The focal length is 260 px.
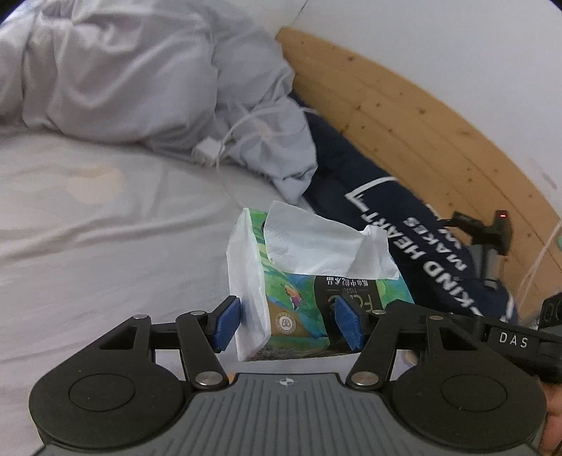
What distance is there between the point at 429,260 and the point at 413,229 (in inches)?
2.87

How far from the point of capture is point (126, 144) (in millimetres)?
368

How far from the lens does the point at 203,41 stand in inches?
16.18

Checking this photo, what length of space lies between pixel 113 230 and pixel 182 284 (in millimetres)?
108

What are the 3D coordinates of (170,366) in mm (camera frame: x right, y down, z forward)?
(-101, 107, 188)

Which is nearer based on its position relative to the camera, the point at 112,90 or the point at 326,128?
the point at 112,90

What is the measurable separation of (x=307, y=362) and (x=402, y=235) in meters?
0.28

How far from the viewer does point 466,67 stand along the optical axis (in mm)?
484

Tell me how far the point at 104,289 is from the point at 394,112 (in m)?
0.76

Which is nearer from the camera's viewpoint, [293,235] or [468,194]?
[293,235]

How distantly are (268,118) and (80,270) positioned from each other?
487mm

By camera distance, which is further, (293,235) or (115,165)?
(115,165)

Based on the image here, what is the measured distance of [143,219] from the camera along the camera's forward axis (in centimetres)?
29.0

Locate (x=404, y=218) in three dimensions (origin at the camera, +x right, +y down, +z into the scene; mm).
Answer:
(214, -41, 458)

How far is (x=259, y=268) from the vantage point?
0.452 ft

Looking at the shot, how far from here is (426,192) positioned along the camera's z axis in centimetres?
61.6

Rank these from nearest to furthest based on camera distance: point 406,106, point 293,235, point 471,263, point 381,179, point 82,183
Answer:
point 293,235
point 82,183
point 471,263
point 381,179
point 406,106

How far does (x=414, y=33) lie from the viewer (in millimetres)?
549

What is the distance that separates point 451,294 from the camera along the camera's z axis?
1.128 ft

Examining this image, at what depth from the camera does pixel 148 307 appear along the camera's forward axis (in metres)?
0.22

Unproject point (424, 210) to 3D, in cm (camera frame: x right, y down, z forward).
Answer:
(27.7, -6.2, 49.1)

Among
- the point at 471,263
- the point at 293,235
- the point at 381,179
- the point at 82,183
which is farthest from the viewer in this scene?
the point at 381,179

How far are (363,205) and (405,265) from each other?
0.15 meters
